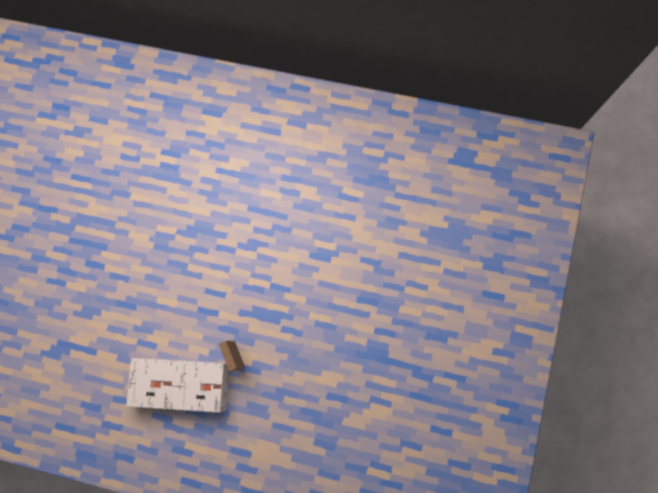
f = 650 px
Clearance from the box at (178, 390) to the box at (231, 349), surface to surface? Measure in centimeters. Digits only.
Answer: 1
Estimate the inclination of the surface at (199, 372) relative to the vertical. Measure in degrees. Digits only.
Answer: 90
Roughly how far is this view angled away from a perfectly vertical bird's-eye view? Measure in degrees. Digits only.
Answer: 10
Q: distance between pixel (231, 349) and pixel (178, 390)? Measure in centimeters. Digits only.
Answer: 10
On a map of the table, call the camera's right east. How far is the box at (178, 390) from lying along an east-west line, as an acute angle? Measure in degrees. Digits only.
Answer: 3
